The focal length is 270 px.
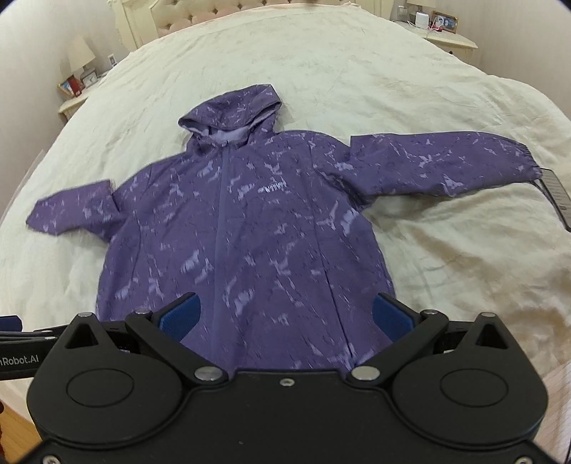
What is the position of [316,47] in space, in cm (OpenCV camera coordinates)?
(9.6, -67.4, 76.1)

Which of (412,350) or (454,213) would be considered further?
(454,213)

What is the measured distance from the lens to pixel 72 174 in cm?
52.7

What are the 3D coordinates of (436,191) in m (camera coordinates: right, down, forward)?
(0.223, -0.072, 0.355)

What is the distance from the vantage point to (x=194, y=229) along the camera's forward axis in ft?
1.286

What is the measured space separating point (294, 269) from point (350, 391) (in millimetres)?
277

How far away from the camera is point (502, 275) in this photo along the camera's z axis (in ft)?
0.866

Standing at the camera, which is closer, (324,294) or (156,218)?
(324,294)

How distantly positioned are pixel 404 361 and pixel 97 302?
0.410 metres

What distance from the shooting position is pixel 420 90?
48.2 centimetres

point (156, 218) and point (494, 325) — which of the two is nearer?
point (494, 325)

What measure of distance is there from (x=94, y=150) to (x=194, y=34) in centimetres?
89.0

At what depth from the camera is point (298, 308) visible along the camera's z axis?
30.3cm

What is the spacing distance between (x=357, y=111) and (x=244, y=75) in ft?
1.324

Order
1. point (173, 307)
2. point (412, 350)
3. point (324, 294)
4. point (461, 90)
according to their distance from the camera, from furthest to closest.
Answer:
point (461, 90), point (324, 294), point (173, 307), point (412, 350)

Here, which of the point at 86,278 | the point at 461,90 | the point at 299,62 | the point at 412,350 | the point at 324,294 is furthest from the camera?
the point at 299,62

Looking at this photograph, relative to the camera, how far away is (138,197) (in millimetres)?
437

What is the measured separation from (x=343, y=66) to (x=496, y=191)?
564 millimetres

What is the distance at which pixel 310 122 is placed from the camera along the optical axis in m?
0.513

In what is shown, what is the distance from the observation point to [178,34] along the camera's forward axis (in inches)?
39.83

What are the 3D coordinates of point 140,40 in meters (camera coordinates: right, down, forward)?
(-0.933, -1.245, 1.118)

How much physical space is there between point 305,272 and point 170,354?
0.872ft

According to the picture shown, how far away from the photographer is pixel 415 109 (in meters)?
0.463
